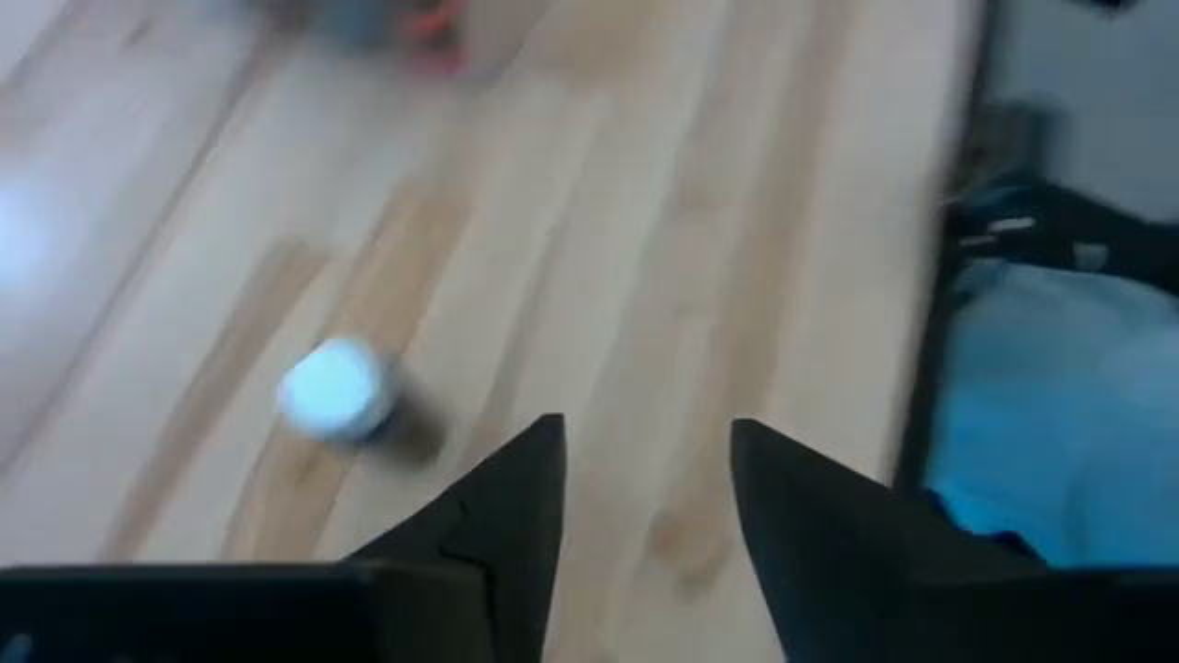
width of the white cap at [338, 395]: 0.03 m
